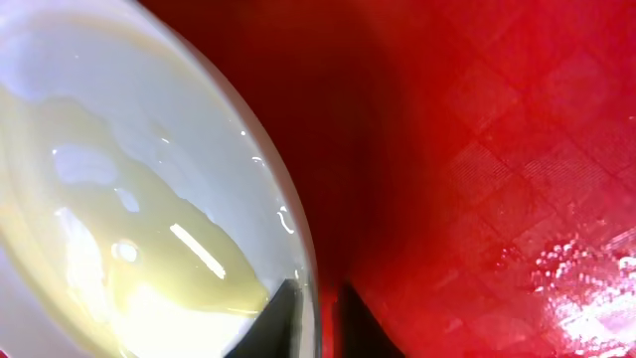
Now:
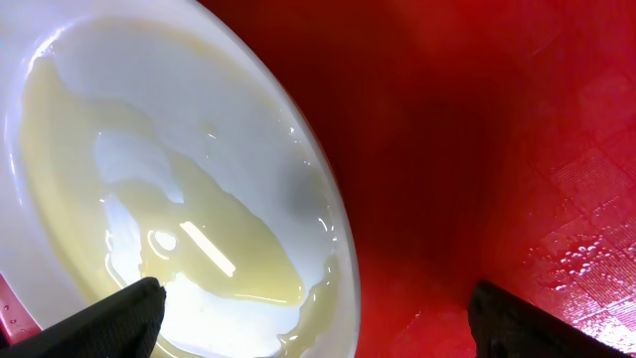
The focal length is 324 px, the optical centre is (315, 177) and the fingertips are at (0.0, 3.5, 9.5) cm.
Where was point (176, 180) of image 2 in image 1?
[131, 187]
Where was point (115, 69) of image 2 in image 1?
[59, 67]
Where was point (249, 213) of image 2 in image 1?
[208, 221]
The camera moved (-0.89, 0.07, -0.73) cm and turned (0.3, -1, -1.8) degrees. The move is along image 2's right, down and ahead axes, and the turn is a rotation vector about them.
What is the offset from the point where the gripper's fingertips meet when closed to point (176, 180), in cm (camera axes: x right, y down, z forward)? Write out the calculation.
In image 1: (131, 187)
Lens distortion: small
Corrected for the turn = (131, 187) rotated by (-0.3, 1, 1.8) degrees = (138, 183)
Disparity in x = 138 - 176 = -38 px
Pixels from centre = 138 - 315 = -177 px
Depth = (focal length * move right - pixels from centre * move ahead) / disparity = (324 * (-0.89) - (-177) * (-0.73)) / (-38) = (-288.36 - 129.21) / (-38) = -417.57 / (-38) = 11.0 cm
Right of the camera = (x - centre x) * depth / focal length = (176 - 315) * 11.0 / 324 = -4.7 cm
Down from the camera = (y - centre y) * depth / focal length = (180 - 177) * 11.0 / 324 = 0.1 cm
Offset = (right, down, depth) - fingertips = (-4.7, 0.1, 11.0) - (0.0, 3.5, 9.5) = (-4.7, -3.4, 1.5) cm
Between the fingers? no
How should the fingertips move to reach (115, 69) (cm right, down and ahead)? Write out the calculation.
In image 1: (59, 67)
Lens distortion: small
Corrected for the turn = (59, 67) rotated by (-0.3, 1, 1.8) degrees = (72, 63)
Disparity in x = 72 - 115 = -43 px
Pixels from centre = 72 - 315 = -243 px
Depth = (focal length * move right - pixels from centre * move ahead) / disparity = (324 * (-0.89) - (-243) * (-0.73)) / (-43) = (-288.36 - 177.39) / (-43) = -465.75 / (-43) = 10.8 cm
Right of the camera = (x - centre x) * depth / focal length = (115 - 315) * 10.8 / 324 = -6.7 cm
Down from the camera = (y - centre y) * depth / focal length = (69 - 177) * 10.8 / 324 = -3.6 cm
Offset = (right, down, depth) - fingertips = (-6.7, -3.6, 10.8) - (0.0, 3.5, 9.5) = (-6.7, -7.1, 1.3) cm
Between the fingers? no
